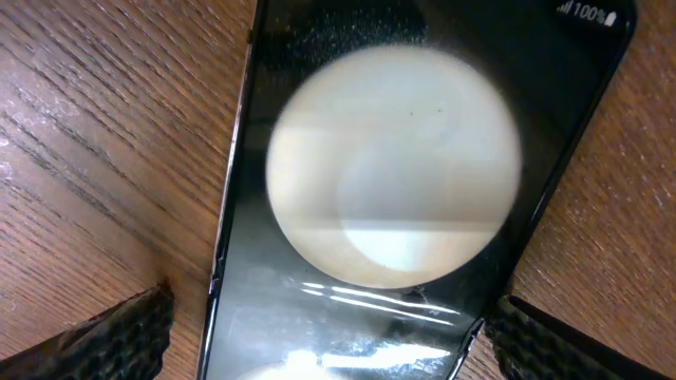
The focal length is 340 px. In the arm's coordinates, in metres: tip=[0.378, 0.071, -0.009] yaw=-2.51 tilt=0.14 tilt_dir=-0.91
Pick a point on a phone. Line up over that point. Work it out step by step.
Phone: at (420, 98)
Spot straight below the gripper: (335, 312)
Offset right in the image ≈ 0.018 m
Offset up in the image ≈ 0.058 m
Image right, in the arm's axes = (cos(yaw), sin(yaw)) = (cos(-2.51), sin(-2.51)) = (-0.807, -0.590)
Image up, in the arm's axes = (-sin(yaw), cos(yaw)) = (0.590, -0.807)
Move = offset right · image right + offset up · image up = 0.018 · (-0.807, -0.590) + 0.058 · (0.590, -0.807) = (0.020, -0.057) m
Target = tip + move = (0.378, 0.071) + (0.020, -0.057) = (0.398, 0.014) m
Length of the move = √(0.020² + (-0.057)²) = 0.060 m
Already lined up (within 0.02 m)? 0.060 ≥ 0.02, so no
